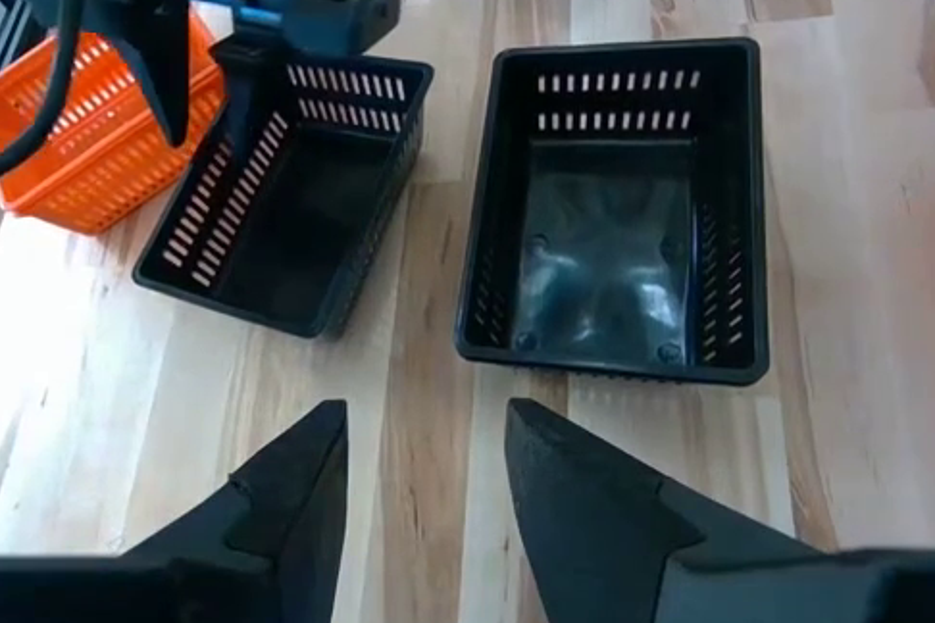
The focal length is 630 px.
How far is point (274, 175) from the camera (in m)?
0.383
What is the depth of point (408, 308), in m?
0.329
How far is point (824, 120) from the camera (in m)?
0.307
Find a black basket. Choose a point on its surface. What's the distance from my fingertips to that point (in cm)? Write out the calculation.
Where the fingertips would meet: at (435, 432), depth ~ 11.0 cm
Black basket: at (614, 277), depth ~ 30.3 cm
Ahead = object depth - fingertip depth = 30.3 - 11.0 = 19.3 cm
Right of the fingertips ~ 10.5 cm
Down from the fingertips ~ -4.1 cm
Distance = sqrt(ahead**2 + right**2 + down**2) = sqrt(19.3**2 + 10.5**2 + (-4.1)**2) = 22.4 cm
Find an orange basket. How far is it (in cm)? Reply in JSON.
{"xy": [106, 164], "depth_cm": 36.8}
